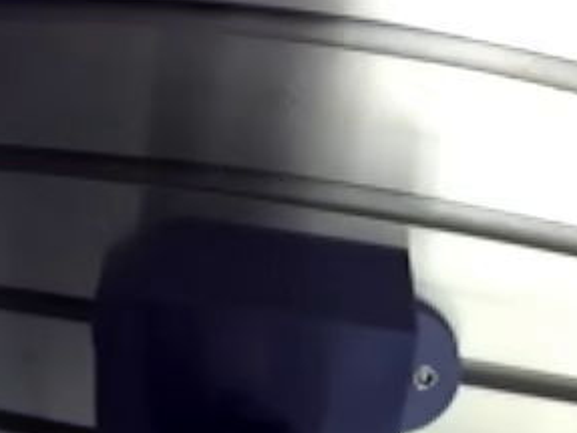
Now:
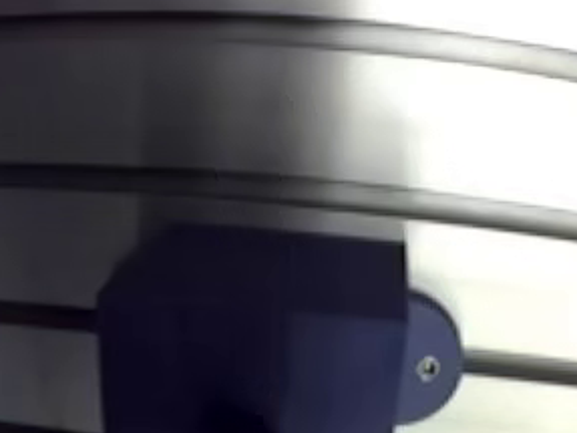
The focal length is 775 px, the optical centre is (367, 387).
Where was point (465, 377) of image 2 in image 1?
[462, 388]
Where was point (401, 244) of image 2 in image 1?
[404, 251]
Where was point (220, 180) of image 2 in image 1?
[221, 175]
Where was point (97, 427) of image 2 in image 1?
[90, 420]
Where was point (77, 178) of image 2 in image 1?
[76, 165]
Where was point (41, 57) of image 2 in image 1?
[46, 40]
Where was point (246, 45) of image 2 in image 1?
[256, 40]
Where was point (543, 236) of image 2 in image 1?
[545, 250]
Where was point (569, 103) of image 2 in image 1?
out of view
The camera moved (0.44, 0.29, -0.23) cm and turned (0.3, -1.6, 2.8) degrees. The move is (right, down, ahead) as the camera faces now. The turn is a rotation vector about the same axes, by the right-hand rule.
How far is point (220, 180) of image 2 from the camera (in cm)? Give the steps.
Match in image 1: (221, 175)
Lens distortion: too large to triangulate
Depth ≈ 23.5 cm
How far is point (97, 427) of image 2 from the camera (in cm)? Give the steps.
Match in image 1: (90, 420)
Lens distortion: too large to triangulate
Depth ≈ 27.1 cm
